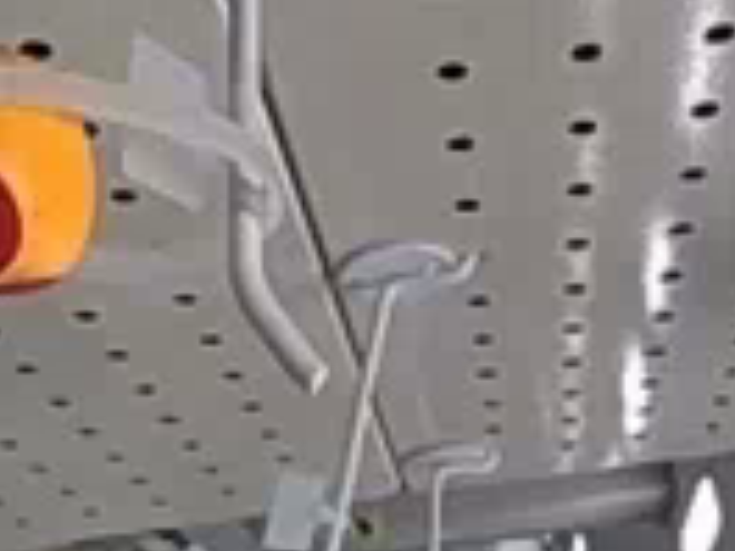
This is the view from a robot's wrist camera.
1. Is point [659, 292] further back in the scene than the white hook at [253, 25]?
Yes
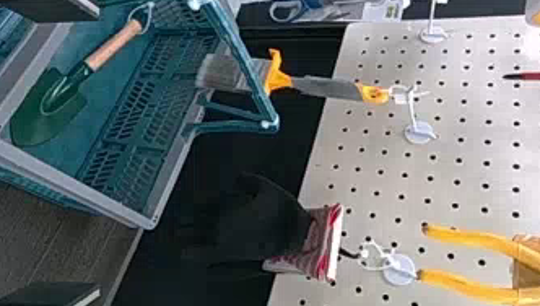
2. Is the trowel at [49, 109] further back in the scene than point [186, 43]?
No
